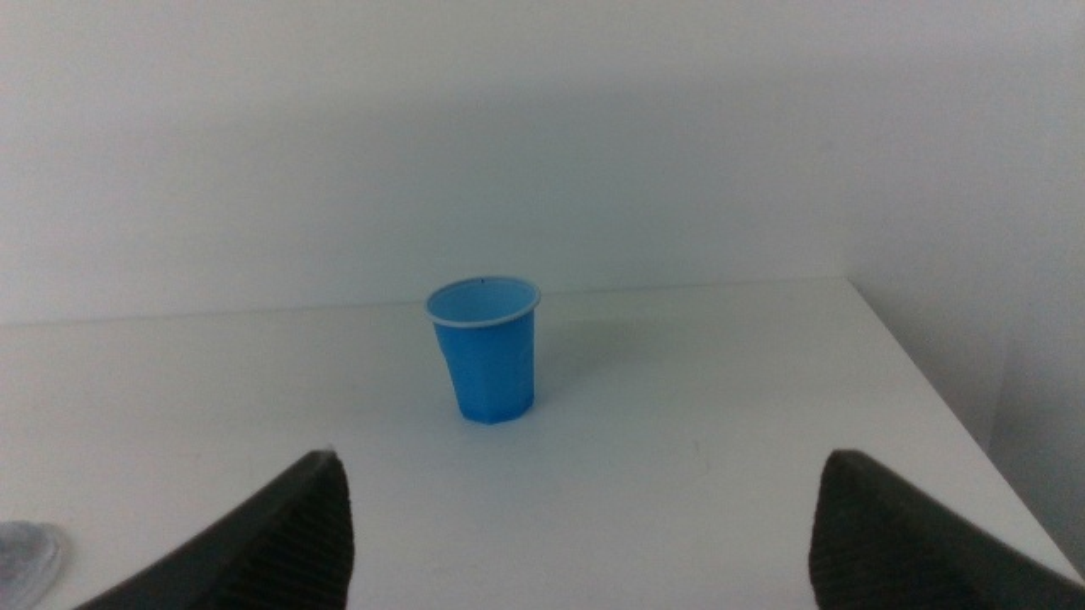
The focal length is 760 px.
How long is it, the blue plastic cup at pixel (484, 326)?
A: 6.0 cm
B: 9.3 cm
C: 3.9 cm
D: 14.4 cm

B

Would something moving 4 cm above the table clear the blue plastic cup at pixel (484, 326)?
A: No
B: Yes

A

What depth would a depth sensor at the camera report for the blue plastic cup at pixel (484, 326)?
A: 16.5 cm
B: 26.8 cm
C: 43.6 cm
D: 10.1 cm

C

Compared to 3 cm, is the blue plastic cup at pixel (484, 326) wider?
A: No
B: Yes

B

